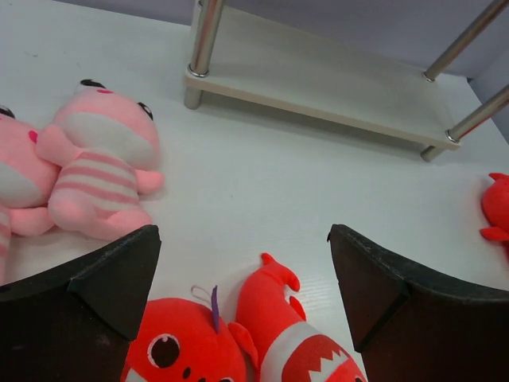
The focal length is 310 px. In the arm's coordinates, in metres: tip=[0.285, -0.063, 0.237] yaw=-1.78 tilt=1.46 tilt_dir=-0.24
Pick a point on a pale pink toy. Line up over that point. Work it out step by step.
Pale pink toy: pixel (101, 138)
Where the gripper would land: (197, 303)
Error right in the picture ≈ -0.115 m
Error up in the picture ≈ 0.149 m
Picture right, in the arm's axes = (cos(yaw), sin(yaw)) = (cos(-1.78), sin(-1.78)) = (-0.208, -0.978)
Picture up, in the arm's axes = (-sin(yaw), cos(yaw)) = (0.978, -0.208)
Move = error right × picture right + error up × picture up = -0.115 × (-0.208, -0.978) + 0.149 × (0.978, -0.208) = (0.170, 0.081) m
New position = tip + move = (0.285, -0.063) + (0.170, 0.081) = (0.455, 0.018) m
Length of the move = √(0.170² + 0.081²) = 0.188 m
Lined up already (within 0.02 m)? 0.188 ≥ 0.02, so no
